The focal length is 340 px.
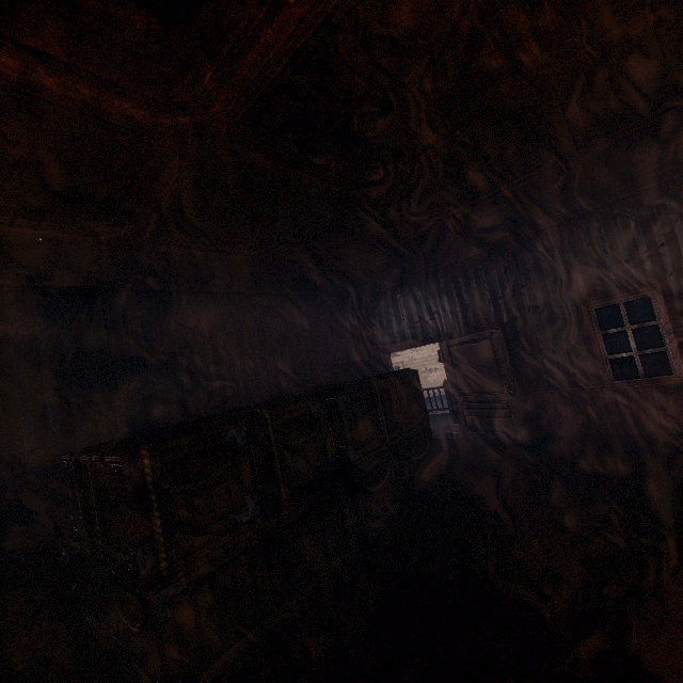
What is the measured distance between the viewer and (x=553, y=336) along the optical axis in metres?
6.30

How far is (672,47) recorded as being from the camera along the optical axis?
268cm

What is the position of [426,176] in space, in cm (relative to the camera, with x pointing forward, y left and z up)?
(383, -95, 185)

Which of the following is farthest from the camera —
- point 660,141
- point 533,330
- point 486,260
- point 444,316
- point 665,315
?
point 444,316

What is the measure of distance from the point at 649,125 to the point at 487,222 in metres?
2.25

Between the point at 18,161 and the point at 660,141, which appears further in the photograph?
the point at 660,141

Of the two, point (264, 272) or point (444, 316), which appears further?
point (444, 316)

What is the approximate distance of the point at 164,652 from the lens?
2279 mm

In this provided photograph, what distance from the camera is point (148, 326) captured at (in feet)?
16.0

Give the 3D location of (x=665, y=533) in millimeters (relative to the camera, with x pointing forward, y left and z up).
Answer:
(3059, -2901, -1716)

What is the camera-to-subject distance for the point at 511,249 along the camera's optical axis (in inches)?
261

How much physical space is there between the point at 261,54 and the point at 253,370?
466cm

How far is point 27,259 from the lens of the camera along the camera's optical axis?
12.3 ft

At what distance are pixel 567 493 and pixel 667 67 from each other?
4.35 m

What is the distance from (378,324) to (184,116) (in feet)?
22.6

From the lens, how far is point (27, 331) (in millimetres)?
3902

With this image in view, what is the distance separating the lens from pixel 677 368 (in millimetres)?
5238

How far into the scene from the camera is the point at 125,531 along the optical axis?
250 centimetres

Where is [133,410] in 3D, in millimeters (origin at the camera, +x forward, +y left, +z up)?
(4512, 2742, -909)

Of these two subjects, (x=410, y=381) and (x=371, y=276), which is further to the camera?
(x=371, y=276)

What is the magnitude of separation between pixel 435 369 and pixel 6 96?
2057 cm

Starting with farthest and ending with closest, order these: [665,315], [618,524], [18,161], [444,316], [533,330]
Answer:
[444,316]
[533,330]
[665,315]
[618,524]
[18,161]

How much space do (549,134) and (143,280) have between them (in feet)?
17.4
